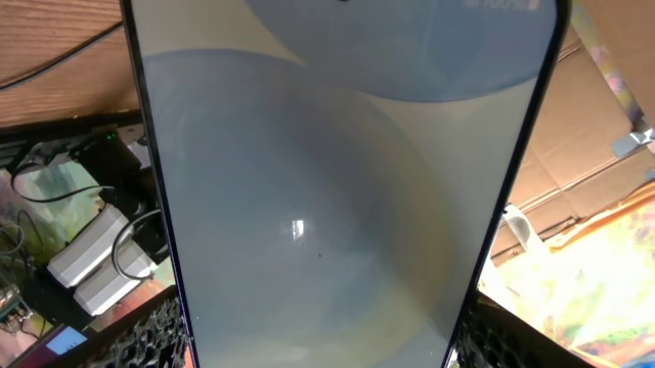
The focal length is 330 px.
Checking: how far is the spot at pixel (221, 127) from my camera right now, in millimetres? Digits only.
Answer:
67
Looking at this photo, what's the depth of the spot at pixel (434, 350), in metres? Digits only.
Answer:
0.093
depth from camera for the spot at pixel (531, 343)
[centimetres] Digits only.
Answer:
6.2
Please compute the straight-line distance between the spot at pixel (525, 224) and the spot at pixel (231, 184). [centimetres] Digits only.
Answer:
104.8
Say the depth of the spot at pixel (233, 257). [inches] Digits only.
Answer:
3.2
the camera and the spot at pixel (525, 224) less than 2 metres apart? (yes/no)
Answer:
yes
